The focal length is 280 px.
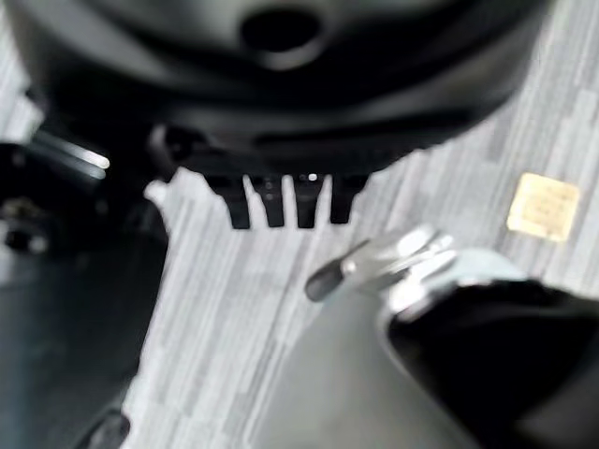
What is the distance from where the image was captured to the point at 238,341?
0.62 metres

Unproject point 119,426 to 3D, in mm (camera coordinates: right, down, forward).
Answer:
(-50, 53, 78)

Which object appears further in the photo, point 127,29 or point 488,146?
point 488,146

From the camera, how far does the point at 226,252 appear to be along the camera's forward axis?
620mm

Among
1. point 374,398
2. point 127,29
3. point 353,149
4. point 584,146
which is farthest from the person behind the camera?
point 584,146

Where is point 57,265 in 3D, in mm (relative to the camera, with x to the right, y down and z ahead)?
(-44, 6, 51)

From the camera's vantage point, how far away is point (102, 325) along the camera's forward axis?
6.1 centimetres

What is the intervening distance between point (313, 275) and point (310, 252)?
0.05 metres

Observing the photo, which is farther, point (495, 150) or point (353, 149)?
point (495, 150)

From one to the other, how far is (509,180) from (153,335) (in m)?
0.84

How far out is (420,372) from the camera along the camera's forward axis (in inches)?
4.68

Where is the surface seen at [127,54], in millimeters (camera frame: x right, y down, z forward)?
(-27, -28, 44)

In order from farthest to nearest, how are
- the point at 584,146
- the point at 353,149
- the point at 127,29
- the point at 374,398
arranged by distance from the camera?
the point at 584,146 → the point at 374,398 → the point at 353,149 → the point at 127,29

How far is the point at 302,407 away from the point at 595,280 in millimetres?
728

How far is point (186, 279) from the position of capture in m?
0.64

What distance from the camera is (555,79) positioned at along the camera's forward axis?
56.8 cm

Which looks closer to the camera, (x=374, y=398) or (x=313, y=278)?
(x=374, y=398)

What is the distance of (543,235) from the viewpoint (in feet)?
1.89

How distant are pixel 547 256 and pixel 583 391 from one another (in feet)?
2.10

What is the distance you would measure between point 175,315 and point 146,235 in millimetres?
652

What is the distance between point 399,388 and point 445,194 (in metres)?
0.55

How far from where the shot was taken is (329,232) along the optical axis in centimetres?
59.3

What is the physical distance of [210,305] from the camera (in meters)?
0.63
